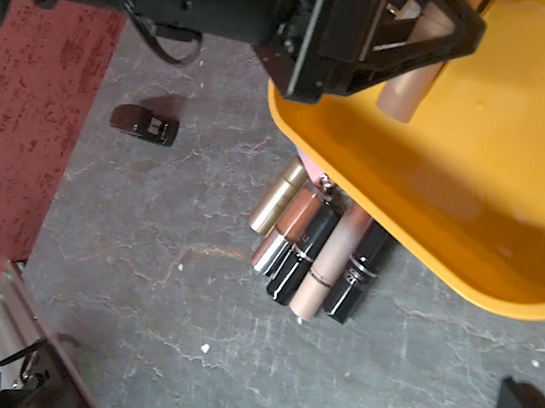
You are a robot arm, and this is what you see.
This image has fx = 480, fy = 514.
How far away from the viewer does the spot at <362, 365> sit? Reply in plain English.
The z-distance from the camera to the spot at <362, 365> is 32.2 cm.
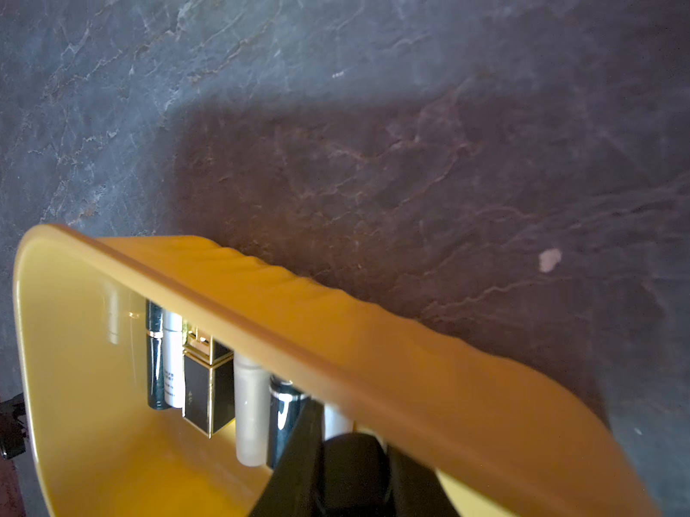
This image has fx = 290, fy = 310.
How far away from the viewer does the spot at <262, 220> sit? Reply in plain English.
The z-distance from the camera to the spot at <262, 220> is 14.4 cm.
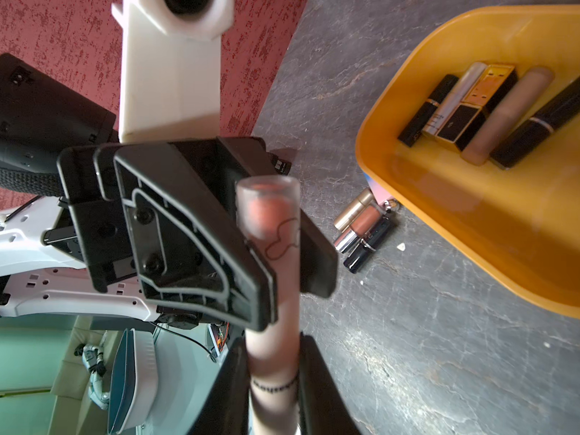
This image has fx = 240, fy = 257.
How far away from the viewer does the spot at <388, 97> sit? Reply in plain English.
The z-distance from the camera to the spot at <388, 97> is 28.4 cm.
